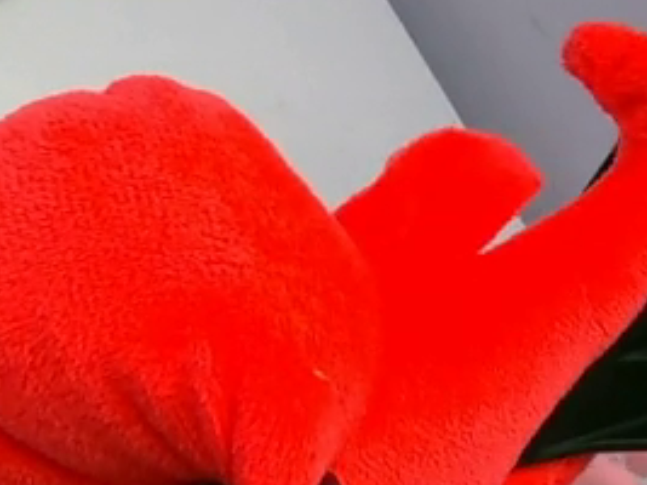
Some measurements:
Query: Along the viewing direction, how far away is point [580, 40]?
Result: roughly 19.6 centimeters
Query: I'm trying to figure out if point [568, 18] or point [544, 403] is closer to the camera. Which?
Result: point [544, 403]
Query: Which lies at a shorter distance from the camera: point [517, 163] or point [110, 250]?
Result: point [110, 250]
